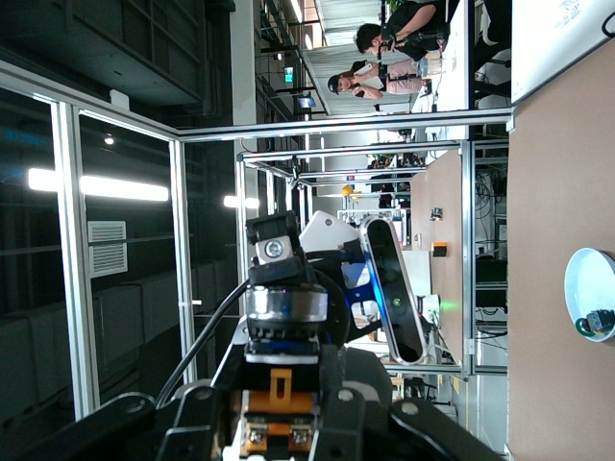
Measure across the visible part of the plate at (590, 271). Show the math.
Physical span ≈ 13.5 cm
Edges: (589, 248), (589, 312)
Span in pixels = 312 − 248 = 64 px
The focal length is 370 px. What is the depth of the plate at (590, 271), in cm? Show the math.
Depth = focal length × physical span / span in pixels = 370 × 13.5 / 64 = 78.0 cm
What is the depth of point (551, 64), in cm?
91.7
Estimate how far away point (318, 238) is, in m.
0.370
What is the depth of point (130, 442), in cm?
10.1
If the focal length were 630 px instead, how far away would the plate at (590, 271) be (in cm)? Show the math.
Depth = focal length × physical span / span in pixels = 630 × 13.5 / 64 = 132.9 cm
